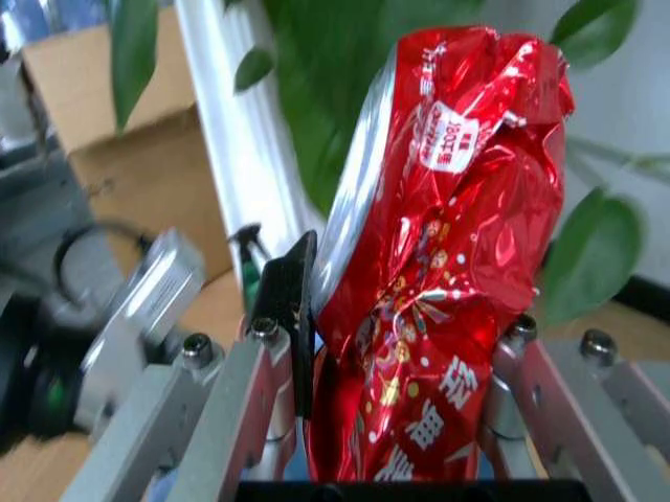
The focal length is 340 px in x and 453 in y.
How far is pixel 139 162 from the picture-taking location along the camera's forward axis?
2.722ft

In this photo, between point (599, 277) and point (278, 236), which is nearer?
point (599, 277)

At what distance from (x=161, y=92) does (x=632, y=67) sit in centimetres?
95.3

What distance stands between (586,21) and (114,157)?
903 mm

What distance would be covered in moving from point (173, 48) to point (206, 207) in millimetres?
314

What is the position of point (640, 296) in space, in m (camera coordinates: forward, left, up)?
(0.667, -0.614, -0.063)

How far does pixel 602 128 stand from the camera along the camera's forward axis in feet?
2.088

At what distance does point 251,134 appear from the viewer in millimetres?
745

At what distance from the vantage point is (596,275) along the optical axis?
275 mm

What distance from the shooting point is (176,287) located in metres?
0.207

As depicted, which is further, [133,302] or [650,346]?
[650,346]

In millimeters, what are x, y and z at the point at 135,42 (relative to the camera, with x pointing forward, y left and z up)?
(265, 157, 127)

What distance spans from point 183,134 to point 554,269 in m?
0.855

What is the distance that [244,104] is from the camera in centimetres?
71.5

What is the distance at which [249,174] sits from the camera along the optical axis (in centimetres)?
77.7

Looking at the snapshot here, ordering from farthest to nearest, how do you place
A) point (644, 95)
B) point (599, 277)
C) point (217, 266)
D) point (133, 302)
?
1. point (217, 266)
2. point (644, 95)
3. point (599, 277)
4. point (133, 302)

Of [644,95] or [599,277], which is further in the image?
[644,95]

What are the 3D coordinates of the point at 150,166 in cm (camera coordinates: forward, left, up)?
(84.6, 46.1, 16.6)

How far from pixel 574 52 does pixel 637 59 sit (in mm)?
402

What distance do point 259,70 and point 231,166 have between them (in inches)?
10.28

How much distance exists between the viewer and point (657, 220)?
616 mm

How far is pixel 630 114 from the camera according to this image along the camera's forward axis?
0.597 m

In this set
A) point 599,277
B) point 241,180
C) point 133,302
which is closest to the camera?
point 133,302
